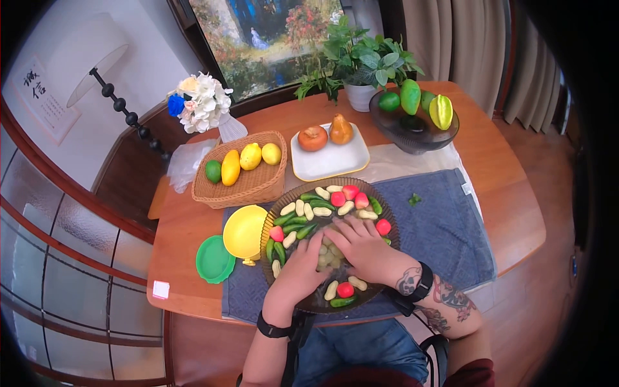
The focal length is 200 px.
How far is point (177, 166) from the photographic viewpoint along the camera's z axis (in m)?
0.676

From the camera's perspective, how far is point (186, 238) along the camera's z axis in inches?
21.89

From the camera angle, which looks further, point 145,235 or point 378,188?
point 145,235

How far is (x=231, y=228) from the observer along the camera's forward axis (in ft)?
1.531

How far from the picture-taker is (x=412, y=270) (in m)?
0.227

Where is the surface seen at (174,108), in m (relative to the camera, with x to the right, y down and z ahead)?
(-0.303, -0.252, 0.436)

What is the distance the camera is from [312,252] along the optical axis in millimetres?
349

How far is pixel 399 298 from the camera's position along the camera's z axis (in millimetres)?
243

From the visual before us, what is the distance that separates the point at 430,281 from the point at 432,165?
0.348 meters

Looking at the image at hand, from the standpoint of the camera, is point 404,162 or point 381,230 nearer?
point 381,230

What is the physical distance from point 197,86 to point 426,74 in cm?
108.7

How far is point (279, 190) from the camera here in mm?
482

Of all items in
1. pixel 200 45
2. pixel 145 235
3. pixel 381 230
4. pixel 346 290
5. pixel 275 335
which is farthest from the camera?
pixel 145 235

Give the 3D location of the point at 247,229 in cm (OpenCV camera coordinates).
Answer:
(-9.1, 6.8, 46.2)

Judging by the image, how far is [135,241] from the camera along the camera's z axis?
1063 millimetres

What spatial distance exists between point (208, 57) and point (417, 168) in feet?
3.055

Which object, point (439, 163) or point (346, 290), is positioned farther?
point (439, 163)

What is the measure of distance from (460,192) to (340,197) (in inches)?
13.14

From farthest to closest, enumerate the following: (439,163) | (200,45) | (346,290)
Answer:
(200,45)
(439,163)
(346,290)

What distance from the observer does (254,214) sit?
0.480 meters

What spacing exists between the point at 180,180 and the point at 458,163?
3.009 feet

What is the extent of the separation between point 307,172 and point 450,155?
1.395 feet

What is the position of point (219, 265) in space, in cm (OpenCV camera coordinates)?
(-17.5, 16.9, 47.6)
